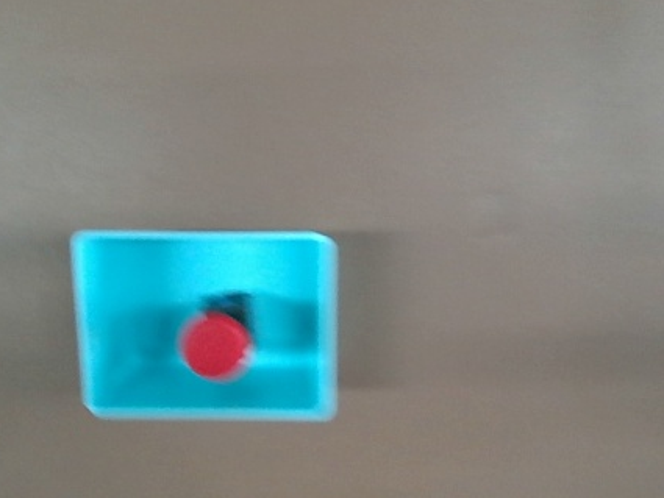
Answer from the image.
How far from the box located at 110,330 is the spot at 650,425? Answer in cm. 37.6
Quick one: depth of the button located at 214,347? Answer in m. 0.334
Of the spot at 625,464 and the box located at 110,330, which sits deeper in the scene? spot at 625,464
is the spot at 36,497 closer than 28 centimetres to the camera No.
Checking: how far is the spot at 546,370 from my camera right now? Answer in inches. 16.5
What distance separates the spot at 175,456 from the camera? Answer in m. 0.425
